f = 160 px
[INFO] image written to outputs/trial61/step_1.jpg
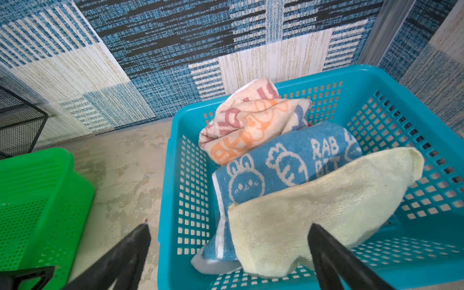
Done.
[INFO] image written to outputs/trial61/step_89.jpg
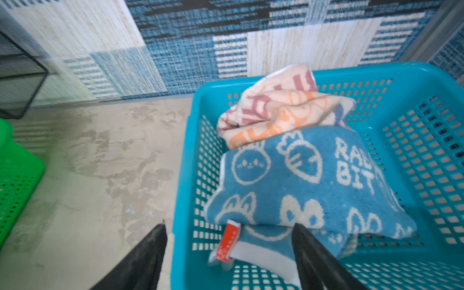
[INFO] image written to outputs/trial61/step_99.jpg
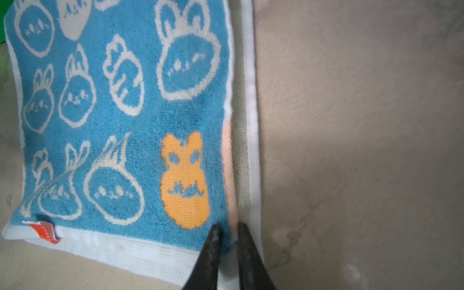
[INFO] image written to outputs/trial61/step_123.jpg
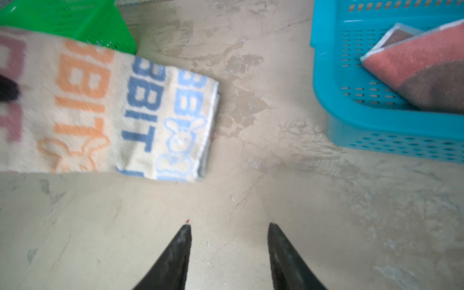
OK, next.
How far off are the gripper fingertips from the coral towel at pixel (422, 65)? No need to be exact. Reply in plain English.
24 cm in a straight line.
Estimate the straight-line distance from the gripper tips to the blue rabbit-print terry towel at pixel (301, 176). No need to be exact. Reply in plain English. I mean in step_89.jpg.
10 cm in a straight line.
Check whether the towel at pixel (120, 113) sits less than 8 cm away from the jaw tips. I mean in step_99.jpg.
No.
